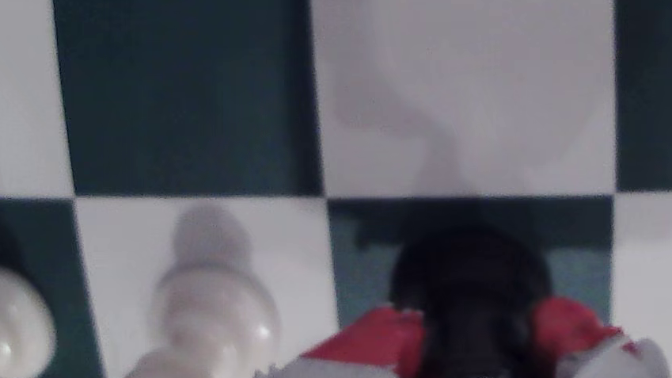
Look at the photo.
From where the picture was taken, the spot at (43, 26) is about 12.7 cm away.
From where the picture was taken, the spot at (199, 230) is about 13.1 cm away.
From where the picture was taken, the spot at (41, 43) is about 12.7 cm away.
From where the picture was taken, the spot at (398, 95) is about 12.0 cm away.
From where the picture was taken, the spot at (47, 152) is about 13.2 cm away.
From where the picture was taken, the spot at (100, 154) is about 13.0 cm away.
